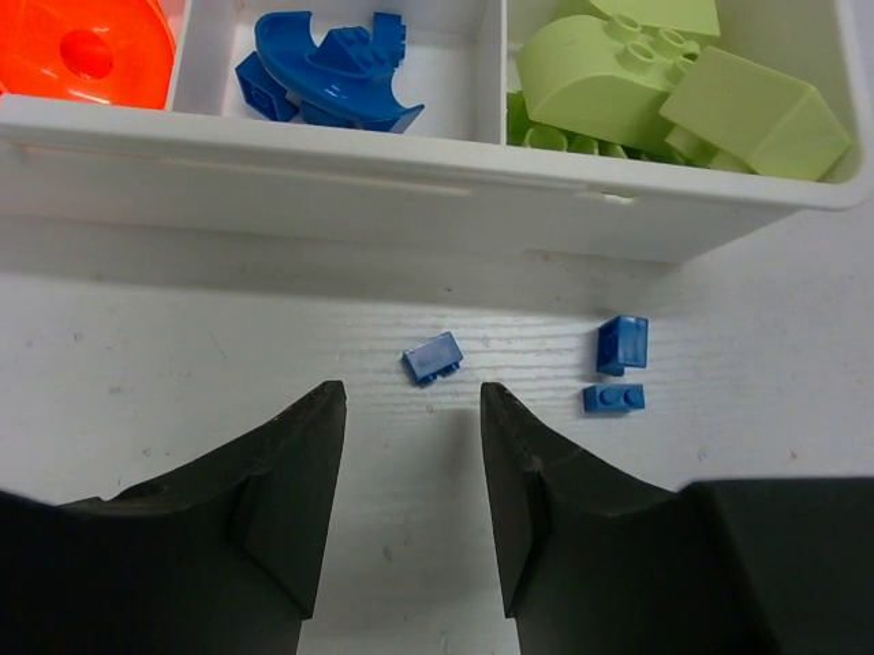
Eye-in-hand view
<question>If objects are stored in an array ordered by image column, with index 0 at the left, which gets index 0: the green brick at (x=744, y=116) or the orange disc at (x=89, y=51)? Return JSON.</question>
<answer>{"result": "the orange disc"}</answer>
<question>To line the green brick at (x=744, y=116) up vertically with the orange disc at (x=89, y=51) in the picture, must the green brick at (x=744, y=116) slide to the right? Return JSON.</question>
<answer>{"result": "no"}</answer>
